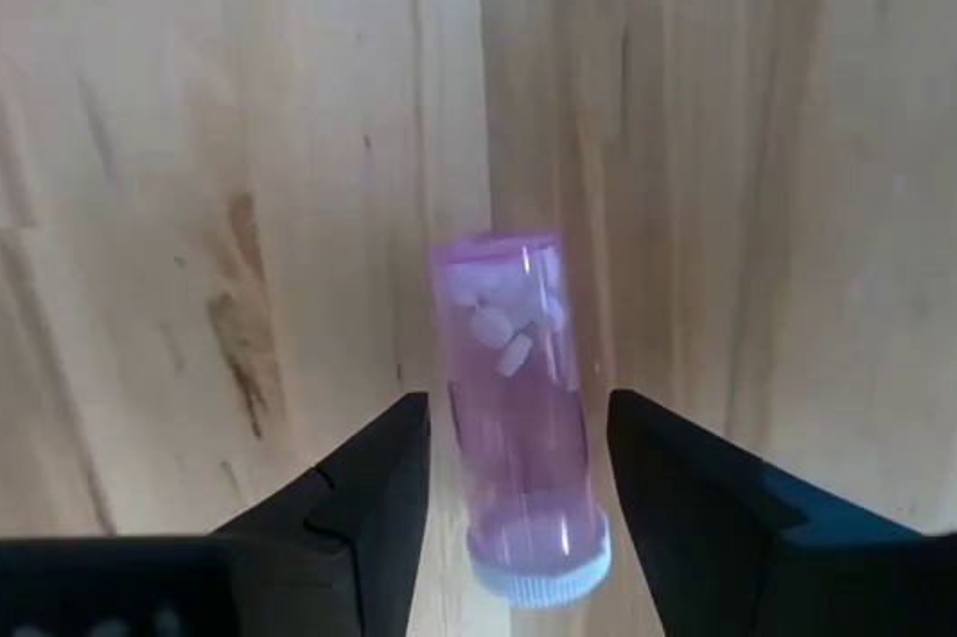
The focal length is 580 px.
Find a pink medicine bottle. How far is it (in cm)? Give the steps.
Position in the image: (539, 523)
Edge pixels: (457, 428), (581, 411)
Apparent size = √((581 - 457)² + (428 - 411)²) = 125 px
Physical size ≈ 2.4 cm
Distance from the camera = focal length × physical size / apparent size = 580 × 2.4 / 125 = 11.1 cm
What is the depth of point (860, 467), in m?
0.117
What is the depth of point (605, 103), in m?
0.098
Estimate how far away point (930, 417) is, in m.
0.113
